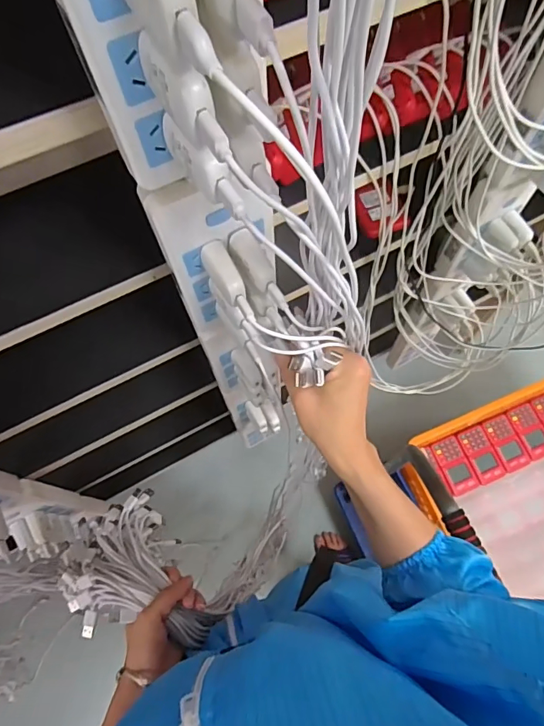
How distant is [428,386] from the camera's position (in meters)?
0.91

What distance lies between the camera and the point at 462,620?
0.867 feet

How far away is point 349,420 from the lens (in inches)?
15.87

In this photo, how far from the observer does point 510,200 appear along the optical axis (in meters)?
0.61

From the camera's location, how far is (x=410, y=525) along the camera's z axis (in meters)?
0.40

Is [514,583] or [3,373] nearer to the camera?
[3,373]

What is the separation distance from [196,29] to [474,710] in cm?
33.8

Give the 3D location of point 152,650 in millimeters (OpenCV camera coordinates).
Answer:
(-125, 303, 478)

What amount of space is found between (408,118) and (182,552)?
4.097 ft

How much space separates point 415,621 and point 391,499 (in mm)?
135

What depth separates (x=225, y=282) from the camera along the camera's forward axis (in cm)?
36.5

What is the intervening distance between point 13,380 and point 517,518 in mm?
1024

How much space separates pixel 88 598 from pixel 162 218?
441mm

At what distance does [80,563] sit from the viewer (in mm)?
569

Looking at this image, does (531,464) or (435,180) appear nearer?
(435,180)

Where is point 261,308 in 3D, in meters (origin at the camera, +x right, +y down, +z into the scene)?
(-0.009, -0.048, 0.413)

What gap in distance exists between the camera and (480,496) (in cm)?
102.5

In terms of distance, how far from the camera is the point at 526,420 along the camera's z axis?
3.543 feet

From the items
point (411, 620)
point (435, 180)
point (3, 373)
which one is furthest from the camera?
point (3, 373)

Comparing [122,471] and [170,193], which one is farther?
[122,471]

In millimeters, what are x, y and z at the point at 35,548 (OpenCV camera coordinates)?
(-344, 272, 673)

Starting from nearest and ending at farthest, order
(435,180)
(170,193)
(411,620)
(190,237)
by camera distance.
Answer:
(411,620), (170,193), (190,237), (435,180)

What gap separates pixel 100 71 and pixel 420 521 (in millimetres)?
398
